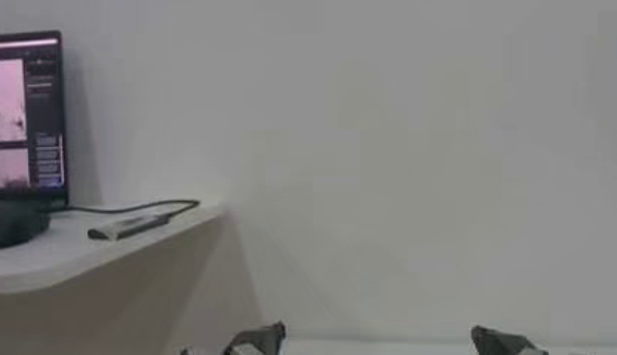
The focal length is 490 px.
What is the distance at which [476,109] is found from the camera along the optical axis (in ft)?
2.025

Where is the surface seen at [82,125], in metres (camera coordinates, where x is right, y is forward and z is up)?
(-0.338, 0.783, 0.076)

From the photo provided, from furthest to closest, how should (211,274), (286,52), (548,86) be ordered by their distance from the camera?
(211,274)
(286,52)
(548,86)

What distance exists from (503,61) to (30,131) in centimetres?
67.4

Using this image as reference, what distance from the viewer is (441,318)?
2.147 ft

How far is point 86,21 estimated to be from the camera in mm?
765

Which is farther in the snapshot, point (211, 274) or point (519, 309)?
point (211, 274)

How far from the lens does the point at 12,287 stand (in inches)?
16.37

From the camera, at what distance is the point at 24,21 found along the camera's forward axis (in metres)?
0.795

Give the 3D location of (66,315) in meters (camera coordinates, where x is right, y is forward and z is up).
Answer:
(-0.396, 0.831, -0.228)

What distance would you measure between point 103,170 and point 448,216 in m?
0.522

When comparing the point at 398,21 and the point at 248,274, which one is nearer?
the point at 398,21

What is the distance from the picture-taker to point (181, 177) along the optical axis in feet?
2.444

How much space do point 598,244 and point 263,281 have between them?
1.532 ft

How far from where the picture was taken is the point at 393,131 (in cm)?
65.0

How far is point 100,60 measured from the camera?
0.764m

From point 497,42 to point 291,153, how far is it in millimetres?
308

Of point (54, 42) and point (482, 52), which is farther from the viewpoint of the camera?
point (54, 42)

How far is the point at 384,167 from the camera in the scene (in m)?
0.658

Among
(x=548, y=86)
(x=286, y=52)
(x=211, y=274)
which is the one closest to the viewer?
(x=548, y=86)

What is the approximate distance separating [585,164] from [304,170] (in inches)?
14.54

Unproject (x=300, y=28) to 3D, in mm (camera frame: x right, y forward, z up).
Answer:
(-9, 674, 197)

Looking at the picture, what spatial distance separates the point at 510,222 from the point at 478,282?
94 mm
